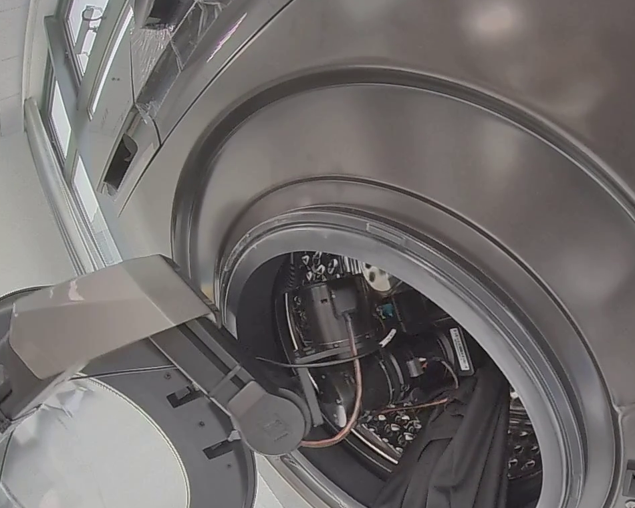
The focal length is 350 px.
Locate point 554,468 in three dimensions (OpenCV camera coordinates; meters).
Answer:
(0.122, 0.106, 0.129)

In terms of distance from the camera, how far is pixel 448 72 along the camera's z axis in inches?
4.53

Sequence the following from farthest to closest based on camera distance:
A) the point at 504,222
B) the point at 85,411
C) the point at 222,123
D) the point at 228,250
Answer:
the point at 85,411 → the point at 228,250 → the point at 222,123 → the point at 504,222

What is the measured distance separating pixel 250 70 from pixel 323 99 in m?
0.049

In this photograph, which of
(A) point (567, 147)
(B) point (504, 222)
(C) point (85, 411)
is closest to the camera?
(A) point (567, 147)

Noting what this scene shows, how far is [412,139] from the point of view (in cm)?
13.7

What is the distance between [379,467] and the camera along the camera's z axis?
341 mm

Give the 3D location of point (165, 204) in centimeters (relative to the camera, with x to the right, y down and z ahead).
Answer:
(-13.2, -4.7, 30.4)

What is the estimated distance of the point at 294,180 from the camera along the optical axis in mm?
196

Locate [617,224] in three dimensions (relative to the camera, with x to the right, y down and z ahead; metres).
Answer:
(0.095, -0.016, 0.090)

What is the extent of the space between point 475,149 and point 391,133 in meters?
0.037

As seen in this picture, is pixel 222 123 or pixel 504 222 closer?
pixel 504 222

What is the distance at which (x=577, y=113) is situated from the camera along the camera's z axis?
0.293 feet

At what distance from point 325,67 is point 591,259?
0.429ft

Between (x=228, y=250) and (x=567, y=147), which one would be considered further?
(x=228, y=250)

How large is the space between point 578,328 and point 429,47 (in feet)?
0.393

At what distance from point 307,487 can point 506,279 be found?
381 millimetres

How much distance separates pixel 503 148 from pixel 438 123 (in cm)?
2.6

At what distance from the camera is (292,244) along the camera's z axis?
0.210m

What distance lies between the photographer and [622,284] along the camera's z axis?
0.093 m

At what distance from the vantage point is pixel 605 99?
3.23 inches

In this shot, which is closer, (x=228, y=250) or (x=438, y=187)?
(x=438, y=187)

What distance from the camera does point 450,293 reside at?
144mm
